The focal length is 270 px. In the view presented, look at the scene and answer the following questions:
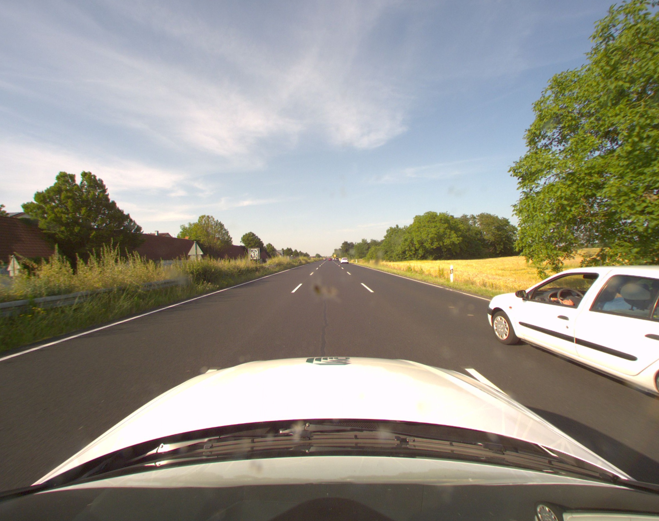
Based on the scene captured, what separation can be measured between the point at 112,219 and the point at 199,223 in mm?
29430

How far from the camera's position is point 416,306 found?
322 inches

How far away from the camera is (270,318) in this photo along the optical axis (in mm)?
6879

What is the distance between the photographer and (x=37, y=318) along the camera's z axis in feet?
19.2

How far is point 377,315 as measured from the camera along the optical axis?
7.02m

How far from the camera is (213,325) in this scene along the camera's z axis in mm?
6080

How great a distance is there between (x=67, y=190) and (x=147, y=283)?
26083mm

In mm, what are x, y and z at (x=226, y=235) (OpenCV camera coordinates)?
(-22455, -5337, 57912)

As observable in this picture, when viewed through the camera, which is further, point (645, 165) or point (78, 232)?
point (78, 232)

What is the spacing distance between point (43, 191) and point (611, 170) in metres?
38.6

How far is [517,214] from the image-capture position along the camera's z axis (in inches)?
336

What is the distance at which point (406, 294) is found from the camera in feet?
35.3

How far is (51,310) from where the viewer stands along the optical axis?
6.38 m

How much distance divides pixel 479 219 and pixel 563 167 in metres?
72.1

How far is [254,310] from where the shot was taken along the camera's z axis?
775cm

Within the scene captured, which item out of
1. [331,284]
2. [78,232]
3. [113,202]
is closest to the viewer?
[331,284]

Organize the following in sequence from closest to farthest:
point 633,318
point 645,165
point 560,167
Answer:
point 633,318 < point 645,165 < point 560,167

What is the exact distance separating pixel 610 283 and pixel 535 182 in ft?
21.8

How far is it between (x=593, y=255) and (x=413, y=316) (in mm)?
7799

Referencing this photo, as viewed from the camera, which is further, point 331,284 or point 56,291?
point 331,284

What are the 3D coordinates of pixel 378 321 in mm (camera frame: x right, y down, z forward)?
(1119, 1388, 6223)

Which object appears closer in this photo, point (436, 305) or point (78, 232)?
point (436, 305)

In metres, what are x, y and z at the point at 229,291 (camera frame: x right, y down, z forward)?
(-4.67, 1.42, 12.41)
